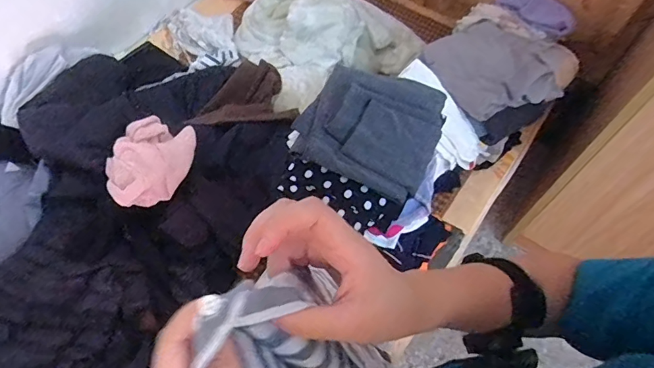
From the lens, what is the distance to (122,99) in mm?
1115

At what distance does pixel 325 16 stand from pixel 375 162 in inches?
25.37

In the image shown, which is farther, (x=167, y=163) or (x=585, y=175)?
(x=585, y=175)

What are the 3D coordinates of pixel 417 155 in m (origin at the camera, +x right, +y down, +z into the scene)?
(0.160, -0.051, 0.819)

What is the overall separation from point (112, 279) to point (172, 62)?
754mm

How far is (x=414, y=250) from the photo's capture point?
39.55 inches

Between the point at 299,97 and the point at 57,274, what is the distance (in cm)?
70.7

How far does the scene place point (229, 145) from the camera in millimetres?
1044

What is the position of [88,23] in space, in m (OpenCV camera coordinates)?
(-0.658, -0.442, 1.223)

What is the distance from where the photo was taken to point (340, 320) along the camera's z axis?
0.259m

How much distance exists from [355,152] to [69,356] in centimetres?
62.8

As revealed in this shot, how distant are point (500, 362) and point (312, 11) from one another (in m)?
1.125

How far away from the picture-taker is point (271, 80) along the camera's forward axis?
1233 mm

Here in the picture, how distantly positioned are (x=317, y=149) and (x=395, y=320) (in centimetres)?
55.4

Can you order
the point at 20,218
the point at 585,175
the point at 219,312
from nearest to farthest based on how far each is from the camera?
the point at 219,312 < the point at 20,218 < the point at 585,175

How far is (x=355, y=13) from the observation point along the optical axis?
133.5cm

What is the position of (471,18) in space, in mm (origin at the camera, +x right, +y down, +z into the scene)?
(385, -442, 1238)

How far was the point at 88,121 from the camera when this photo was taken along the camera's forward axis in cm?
99.5

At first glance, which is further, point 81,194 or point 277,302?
point 81,194

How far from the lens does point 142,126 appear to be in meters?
0.961

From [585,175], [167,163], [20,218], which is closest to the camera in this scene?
[167,163]

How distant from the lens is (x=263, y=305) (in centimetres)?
24.3
